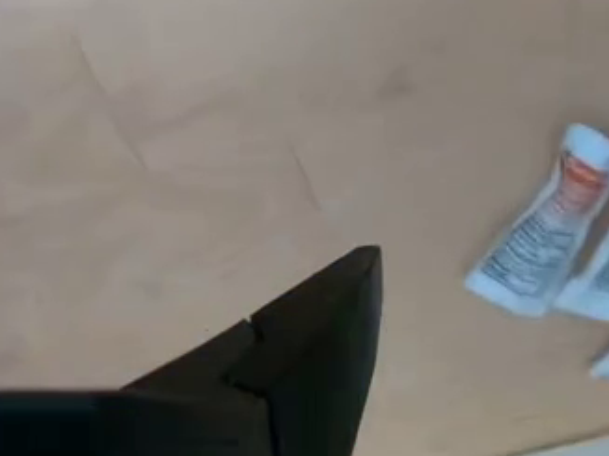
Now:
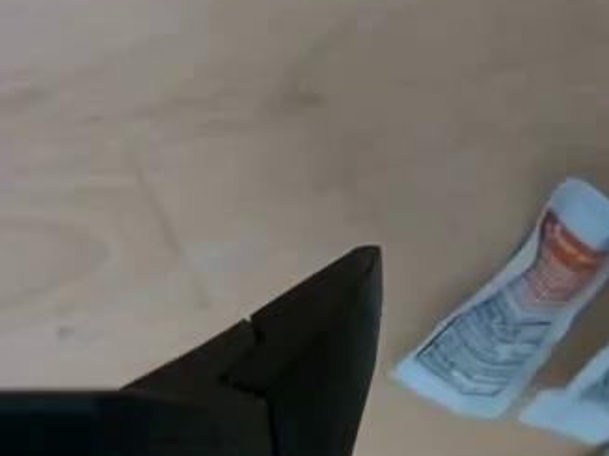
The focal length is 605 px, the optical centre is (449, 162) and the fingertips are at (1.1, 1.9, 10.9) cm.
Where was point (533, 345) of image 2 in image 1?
[563, 251]
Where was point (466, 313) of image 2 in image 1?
[514, 230]
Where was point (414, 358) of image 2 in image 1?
[478, 270]
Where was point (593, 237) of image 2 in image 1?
[595, 162]
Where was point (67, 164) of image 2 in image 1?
[242, 148]
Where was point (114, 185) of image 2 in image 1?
[273, 159]
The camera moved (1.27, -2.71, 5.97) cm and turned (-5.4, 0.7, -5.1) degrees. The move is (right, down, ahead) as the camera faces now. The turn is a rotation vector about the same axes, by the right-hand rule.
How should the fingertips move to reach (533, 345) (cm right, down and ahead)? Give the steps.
In image 1: (563, 251)
Lens distortion: small
Without the rotation = (563, 251) rotated by (5.4, -0.7, 5.1) degrees = (549, 203)
Parallax in y = 203 - 345 = -142 px
Pixels from centre = 203 - 162 = 41 px
Depth = (focal length × move down - pixels from centre × move ahead) / parallax = (605 × (-2.71) - 41 × 5.97) / (-142) = (-1639.55 - 244.77) / (-142) = -1884.32 / (-142) = 13.3 cm
Right of the camera = (x - centre x) × depth / focal length = (533 - 449) × 13.3 / 605 = 1.8 cm
Down from the camera = (y - centre y) × depth / focal length = (345 - 162) × 13.3 / 605 = 4.0 cm
From the fingertips = (right, down, depth) - fingertips = (1.8, 4.0, 13.3) - (1.1, 1.9, 10.9) = (0.7, 2.1, 2.4) cm
Between the fingers? no
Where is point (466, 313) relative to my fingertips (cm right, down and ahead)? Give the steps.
In image 1: (514, 230)
Lens distortion: small
Without the rotation = (514, 230) rotated by (5.4, -0.7, 5.1) degrees = (502, 178)
Parallax in y = 178 - 313 = -135 px
Pixels from centre = 178 - 162 = 16 px
Depth = (focal length × move down - pixels from centre × move ahead) / parallax = (605 × (-2.71) - 16 × 5.97) / (-135) = (-1639.55 - 95.52) / (-135) = -1735.07 / (-135) = 12.9 cm
Right of the camera = (x - centre x) × depth / focal length = (466 - 449) × 12.9 / 605 = 0.4 cm
Down from the camera = (y - centre y) × depth / focal length = (313 - 162) × 12.9 / 605 = 3.2 cm
From the fingertips = (right, down, depth) - fingertips = (0.4, 3.2, 12.9) - (1.1, 1.9, 10.9) = (-0.7, 1.3, 2.0) cm
Between the fingers? no
